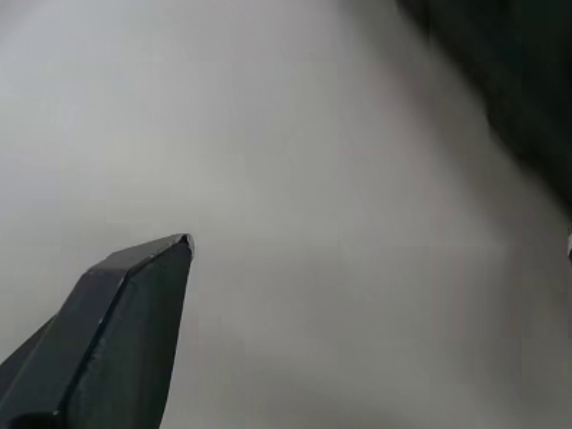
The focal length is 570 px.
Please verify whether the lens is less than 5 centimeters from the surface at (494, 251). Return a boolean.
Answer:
False
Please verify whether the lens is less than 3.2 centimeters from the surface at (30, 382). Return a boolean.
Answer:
False
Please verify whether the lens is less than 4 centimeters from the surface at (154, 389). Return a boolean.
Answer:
False
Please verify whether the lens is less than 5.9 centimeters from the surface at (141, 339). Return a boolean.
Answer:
False
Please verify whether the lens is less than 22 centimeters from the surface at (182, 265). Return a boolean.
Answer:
True
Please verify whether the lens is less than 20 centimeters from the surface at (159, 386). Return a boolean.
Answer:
True
